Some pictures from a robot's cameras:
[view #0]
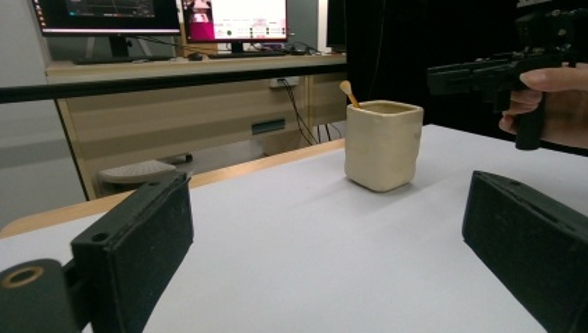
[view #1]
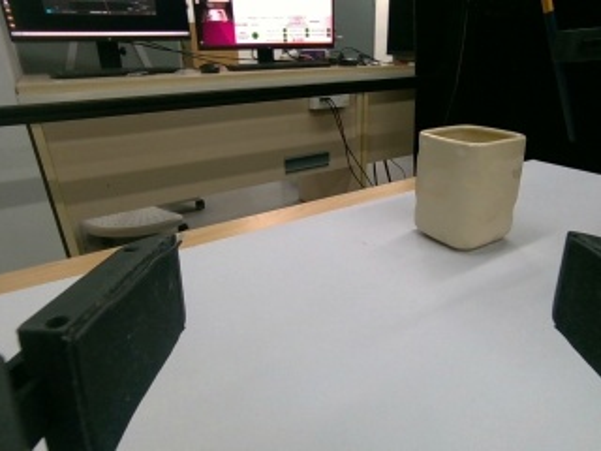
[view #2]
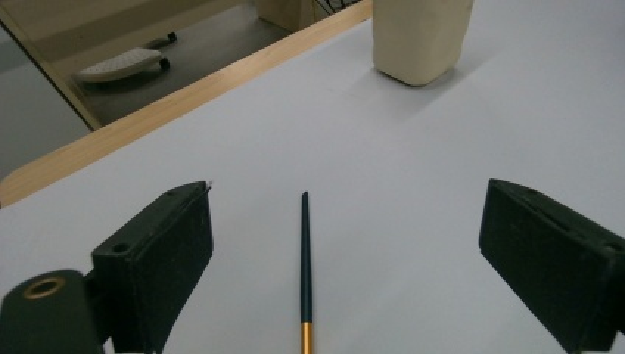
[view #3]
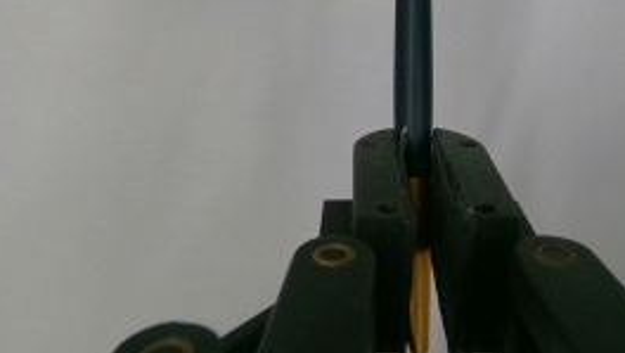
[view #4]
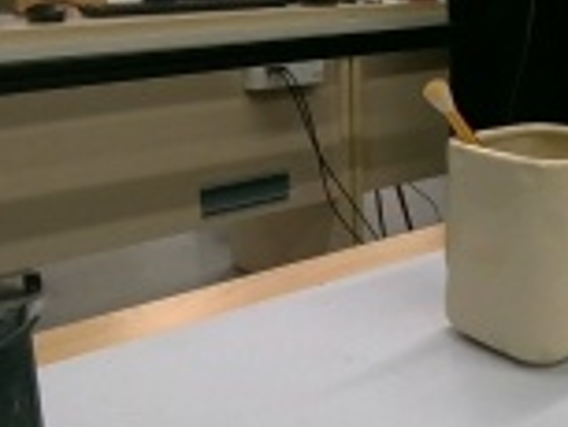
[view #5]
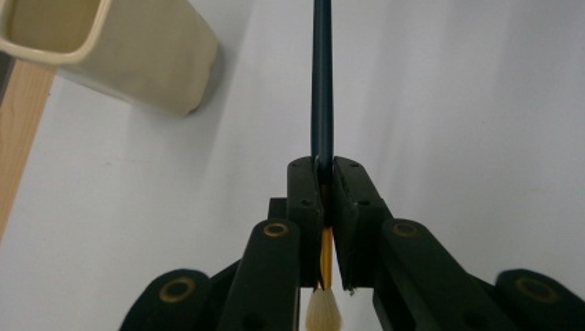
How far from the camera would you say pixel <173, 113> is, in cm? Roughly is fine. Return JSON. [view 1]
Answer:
{"estimate_cm": 135}
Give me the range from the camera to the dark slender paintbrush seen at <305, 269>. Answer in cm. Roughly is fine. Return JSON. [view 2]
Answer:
{"estimate_cm": 23}
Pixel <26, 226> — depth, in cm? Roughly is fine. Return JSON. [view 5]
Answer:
{"estimate_cm": 29}
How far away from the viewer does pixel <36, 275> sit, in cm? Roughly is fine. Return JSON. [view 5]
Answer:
{"estimate_cm": 28}
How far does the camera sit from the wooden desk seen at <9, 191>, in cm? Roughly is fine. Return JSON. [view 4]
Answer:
{"estimate_cm": 143}
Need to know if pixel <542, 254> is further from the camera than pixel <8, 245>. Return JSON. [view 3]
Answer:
{"estimate": false}
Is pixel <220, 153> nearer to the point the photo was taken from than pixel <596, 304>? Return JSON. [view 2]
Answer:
{"estimate": false}
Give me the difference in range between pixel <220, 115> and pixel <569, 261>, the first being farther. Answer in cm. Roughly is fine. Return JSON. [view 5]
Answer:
{"estimate_cm": 7}
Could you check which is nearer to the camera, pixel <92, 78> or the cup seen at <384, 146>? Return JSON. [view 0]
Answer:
{"estimate": "cup seen at <384, 146>"}
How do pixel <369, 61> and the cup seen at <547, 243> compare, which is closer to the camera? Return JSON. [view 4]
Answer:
{"estimate": "cup seen at <547, 243>"}
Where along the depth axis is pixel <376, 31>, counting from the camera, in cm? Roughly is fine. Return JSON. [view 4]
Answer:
{"estimate_cm": 137}
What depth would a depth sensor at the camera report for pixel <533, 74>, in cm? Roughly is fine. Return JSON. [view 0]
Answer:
{"estimate_cm": 30}
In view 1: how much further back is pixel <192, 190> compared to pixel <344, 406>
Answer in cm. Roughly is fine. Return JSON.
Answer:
{"estimate_cm": 126}
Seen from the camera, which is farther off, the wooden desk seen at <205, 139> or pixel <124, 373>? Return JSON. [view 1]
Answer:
{"estimate": "wooden desk seen at <205, 139>"}
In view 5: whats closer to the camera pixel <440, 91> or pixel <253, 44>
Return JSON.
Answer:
{"estimate": "pixel <440, 91>"}
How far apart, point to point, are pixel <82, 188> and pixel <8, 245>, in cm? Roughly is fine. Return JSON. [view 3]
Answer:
{"estimate_cm": 4}
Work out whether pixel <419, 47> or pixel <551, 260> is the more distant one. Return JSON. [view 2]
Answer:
{"estimate": "pixel <419, 47>"}
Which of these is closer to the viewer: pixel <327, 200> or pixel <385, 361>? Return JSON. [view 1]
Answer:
{"estimate": "pixel <385, 361>"}
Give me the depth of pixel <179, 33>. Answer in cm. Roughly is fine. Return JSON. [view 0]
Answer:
{"estimate_cm": 160}
